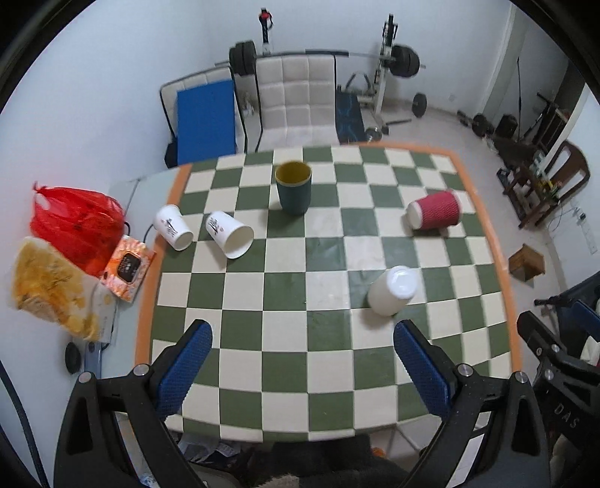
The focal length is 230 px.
Query: What distance separates the red ribbed cup at (435, 214) from the camera?
Result: 16.8 inches.
Query: Would you say the blue mat at (205, 120) lies more than 20 inches from where the camera is? Yes or no?
Result: Yes.
Query: Report the point-to-point distance between the blue mat at (205, 120) and the white chair at (296, 101).
Result: 18.7 inches.
Query: What's the range from the camera to the white cup at (393, 293)?
Result: 13.0 inches.
Query: Can you tell how far the white chair at (296, 101) is from the camera?
Result: 39.9 inches.
Query: When you look at this picture and think about how far things are from the camera, which would you say is nearer, the spot at pixel (233, 66) or the dark green cup at (293, 186)?
Result: The dark green cup at (293, 186).
